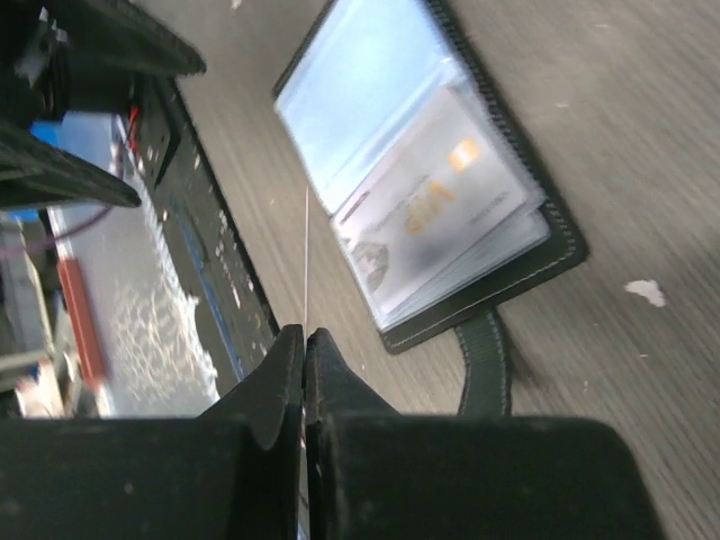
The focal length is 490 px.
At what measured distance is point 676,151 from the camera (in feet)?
0.46

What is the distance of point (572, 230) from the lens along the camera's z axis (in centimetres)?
16.2

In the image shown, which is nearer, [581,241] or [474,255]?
[581,241]

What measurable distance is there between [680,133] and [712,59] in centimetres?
1.9

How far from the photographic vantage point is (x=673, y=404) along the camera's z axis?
0.15 meters

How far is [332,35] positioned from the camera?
0.22 metres

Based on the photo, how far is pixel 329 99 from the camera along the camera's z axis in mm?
229

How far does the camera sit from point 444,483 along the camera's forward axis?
3.1 centimetres

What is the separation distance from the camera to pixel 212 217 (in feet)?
1.18

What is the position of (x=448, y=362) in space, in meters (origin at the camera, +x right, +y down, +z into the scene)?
(0.037, 0.039, 0.209)

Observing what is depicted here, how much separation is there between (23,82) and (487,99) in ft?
0.65

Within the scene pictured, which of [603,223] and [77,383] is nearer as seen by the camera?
[603,223]

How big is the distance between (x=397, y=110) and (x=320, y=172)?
5.7 centimetres

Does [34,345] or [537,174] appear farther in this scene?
[34,345]

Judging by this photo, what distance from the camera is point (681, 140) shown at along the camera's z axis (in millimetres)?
140

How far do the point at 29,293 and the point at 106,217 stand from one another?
3527 mm

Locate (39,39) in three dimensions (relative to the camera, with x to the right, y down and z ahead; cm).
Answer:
(-14.7, -10.6, 21.1)
